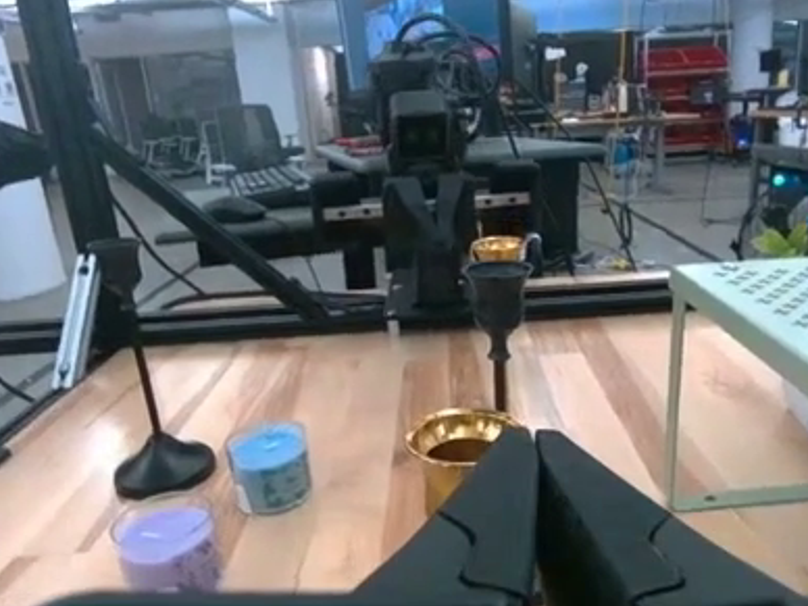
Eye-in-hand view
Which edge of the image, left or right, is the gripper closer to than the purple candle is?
right
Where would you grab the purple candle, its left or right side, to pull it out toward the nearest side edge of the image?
left
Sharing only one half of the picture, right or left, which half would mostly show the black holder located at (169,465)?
left
